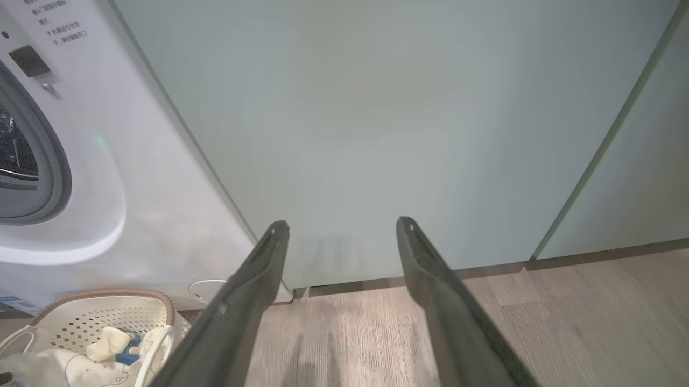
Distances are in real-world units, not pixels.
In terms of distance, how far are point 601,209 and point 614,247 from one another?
14.5 centimetres

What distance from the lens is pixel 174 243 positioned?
1.153 ft

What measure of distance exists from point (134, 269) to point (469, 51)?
51.0 centimetres

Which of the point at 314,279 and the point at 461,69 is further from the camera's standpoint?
the point at 314,279

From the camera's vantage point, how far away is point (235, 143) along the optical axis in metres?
0.247

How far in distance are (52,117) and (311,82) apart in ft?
0.837

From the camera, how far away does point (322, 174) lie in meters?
0.279

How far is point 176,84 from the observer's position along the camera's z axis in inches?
8.06

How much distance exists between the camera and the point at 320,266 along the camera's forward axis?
41.0 centimetres

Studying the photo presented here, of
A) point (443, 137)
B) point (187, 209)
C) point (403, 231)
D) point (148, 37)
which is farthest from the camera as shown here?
point (187, 209)

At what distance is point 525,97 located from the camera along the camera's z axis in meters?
0.230

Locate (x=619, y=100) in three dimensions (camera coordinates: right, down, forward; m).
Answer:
(0.263, -0.089, 0.235)

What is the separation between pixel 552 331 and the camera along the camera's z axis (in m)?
0.434

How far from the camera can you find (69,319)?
1.468ft

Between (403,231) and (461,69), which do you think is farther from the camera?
(461,69)

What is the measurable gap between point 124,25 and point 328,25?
0.142 meters

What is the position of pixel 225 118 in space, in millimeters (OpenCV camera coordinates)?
(-102, -66, 228)

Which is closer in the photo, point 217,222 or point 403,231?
point 403,231

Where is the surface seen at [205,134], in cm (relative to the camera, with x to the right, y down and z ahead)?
(-12.4, -5.4, 23.7)

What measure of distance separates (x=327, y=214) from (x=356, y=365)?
0.948ft

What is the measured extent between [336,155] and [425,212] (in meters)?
0.145

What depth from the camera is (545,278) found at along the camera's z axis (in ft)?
1.642

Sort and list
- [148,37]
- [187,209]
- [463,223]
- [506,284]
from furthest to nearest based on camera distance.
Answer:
[506,284] → [463,223] → [187,209] → [148,37]
